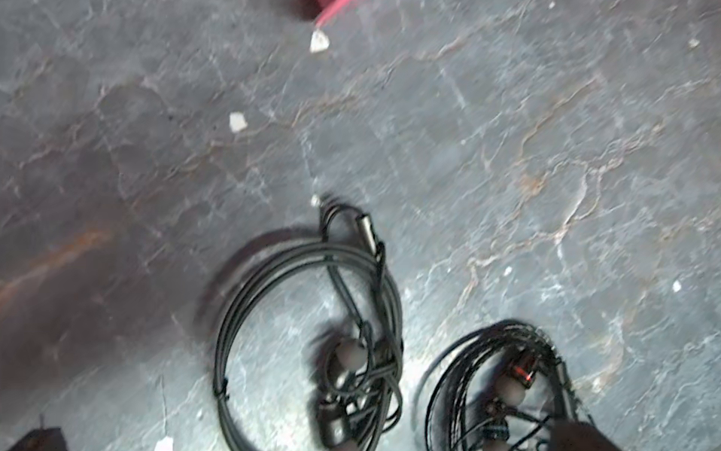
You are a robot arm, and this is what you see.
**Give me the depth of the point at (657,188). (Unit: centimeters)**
Maybe 28.0 centimeters.

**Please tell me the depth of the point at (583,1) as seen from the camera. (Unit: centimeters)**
It's roughly 26.4 centimeters from the lens.

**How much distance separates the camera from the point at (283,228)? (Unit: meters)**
Roughly 0.203 meters from the viewpoint.

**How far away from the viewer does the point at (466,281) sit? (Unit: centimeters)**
Maybe 23.5 centimeters.

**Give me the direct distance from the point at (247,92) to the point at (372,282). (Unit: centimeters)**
8.7 centimeters or so.

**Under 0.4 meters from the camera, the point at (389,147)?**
Yes

